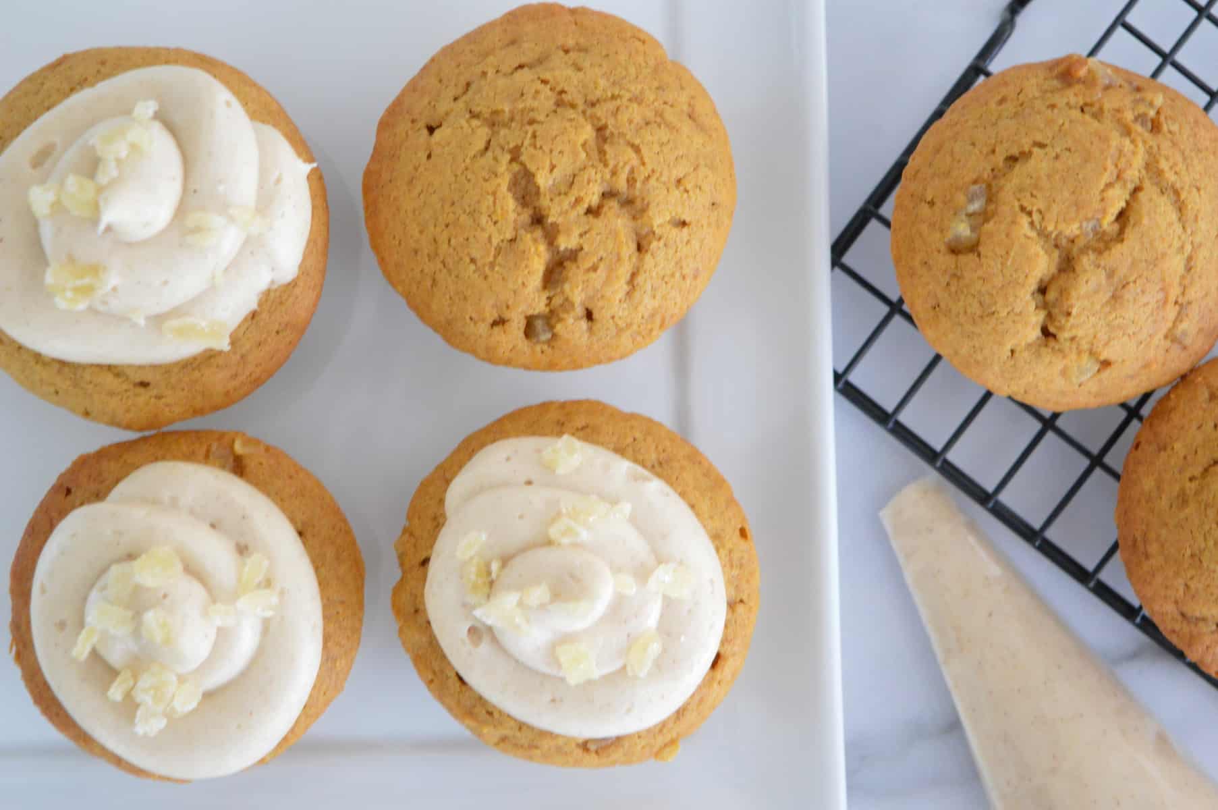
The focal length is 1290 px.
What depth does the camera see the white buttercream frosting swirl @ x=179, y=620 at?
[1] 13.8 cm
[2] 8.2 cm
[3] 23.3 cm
3
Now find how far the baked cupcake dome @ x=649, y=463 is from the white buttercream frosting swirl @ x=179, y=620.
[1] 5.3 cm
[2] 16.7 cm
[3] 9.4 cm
3
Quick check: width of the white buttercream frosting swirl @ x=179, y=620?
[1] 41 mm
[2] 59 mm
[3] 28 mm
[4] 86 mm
2
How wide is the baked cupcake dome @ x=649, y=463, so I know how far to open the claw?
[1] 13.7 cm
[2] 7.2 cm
2
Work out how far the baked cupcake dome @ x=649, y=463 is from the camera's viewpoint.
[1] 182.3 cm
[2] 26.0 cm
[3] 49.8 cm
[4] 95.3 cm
2
